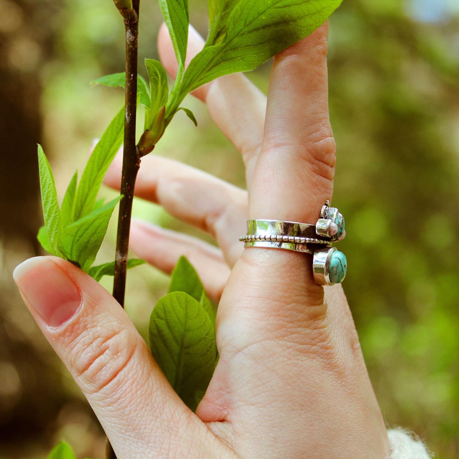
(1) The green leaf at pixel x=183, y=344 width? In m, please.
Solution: 0.014
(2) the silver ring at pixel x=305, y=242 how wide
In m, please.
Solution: 0.023
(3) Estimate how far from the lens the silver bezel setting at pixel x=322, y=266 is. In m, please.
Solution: 0.147
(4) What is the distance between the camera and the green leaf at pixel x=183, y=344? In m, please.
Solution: 0.148
